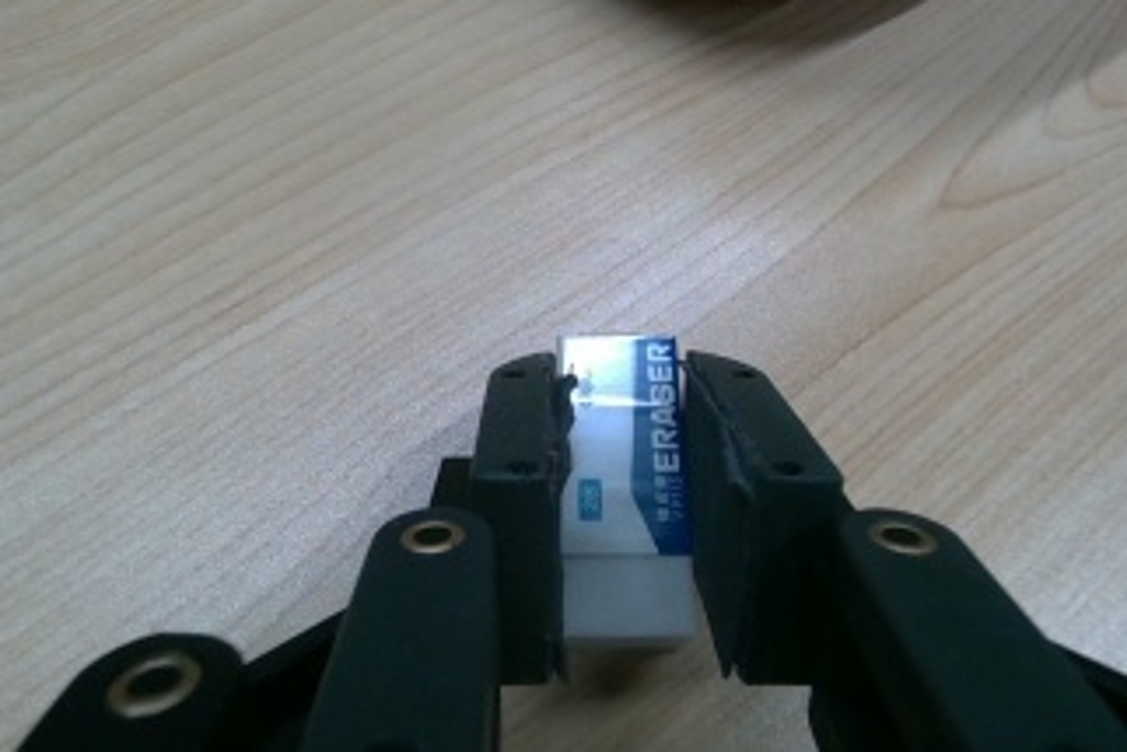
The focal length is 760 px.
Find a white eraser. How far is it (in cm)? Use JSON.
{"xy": [624, 501], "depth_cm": 9.2}
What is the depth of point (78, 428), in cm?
11.8
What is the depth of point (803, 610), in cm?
7.5
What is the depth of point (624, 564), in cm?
8.9
